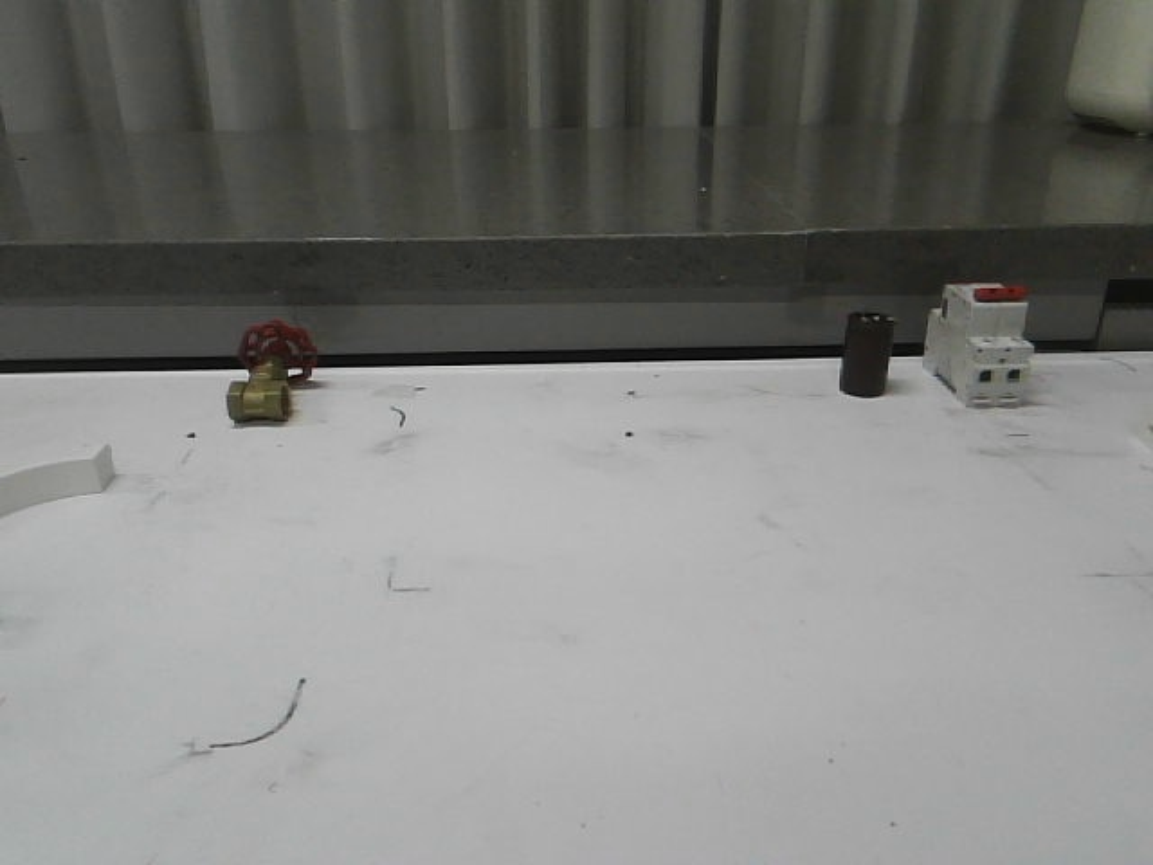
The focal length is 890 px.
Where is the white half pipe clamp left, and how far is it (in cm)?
(22, 489), 46.9 cm
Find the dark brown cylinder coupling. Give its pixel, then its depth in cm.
(865, 357), 57.8 cm
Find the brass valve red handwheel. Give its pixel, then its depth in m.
(280, 357), 0.602 m
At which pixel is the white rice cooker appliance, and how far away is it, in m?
(1110, 76), 1.013 m
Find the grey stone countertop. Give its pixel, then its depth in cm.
(89, 215), 128.2 cm
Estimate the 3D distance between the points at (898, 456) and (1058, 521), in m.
0.094
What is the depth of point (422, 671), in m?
0.354
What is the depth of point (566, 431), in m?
0.557
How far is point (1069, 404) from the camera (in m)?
0.579
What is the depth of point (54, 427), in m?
0.570
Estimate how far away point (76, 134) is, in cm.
124.5
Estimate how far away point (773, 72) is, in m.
1.257
